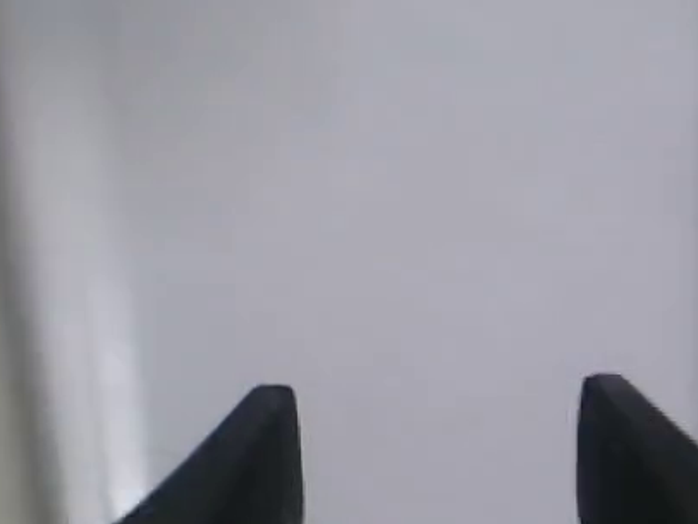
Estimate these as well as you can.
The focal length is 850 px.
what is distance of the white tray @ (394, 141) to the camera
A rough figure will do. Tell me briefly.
Roughly 20 centimeters from the viewpoint.
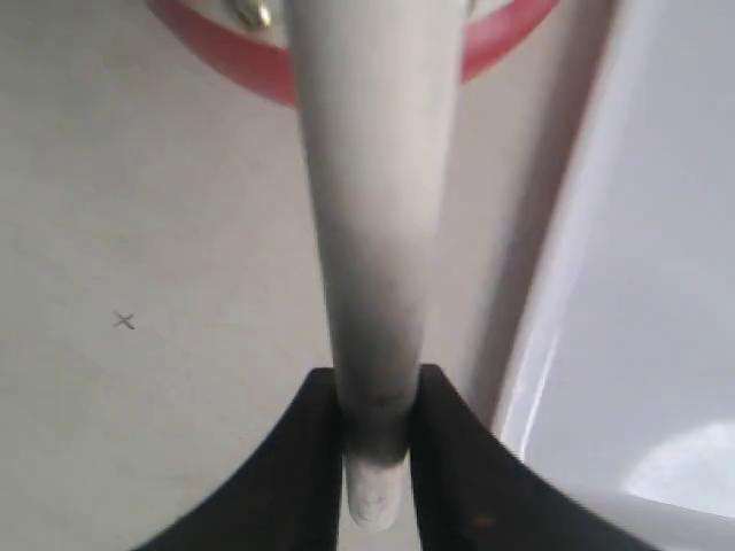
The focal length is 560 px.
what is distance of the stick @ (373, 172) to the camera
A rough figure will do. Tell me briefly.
Roughly 6 centimeters from the viewpoint.
